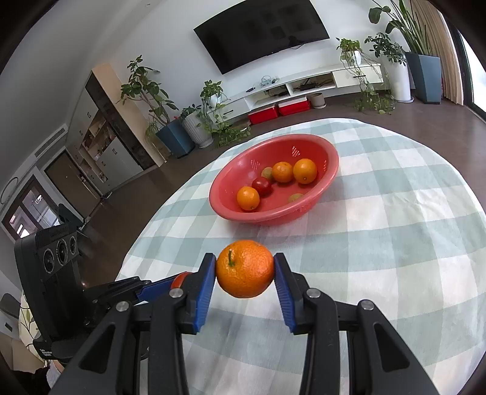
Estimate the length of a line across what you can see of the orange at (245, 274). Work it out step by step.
True size ≈ 3.8 cm
Endpoints: (245, 239), (245, 298)
Size in pixels = 298 − 239 = 59 px
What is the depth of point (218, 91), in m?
1.856
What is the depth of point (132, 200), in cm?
252.6
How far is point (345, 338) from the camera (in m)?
0.117
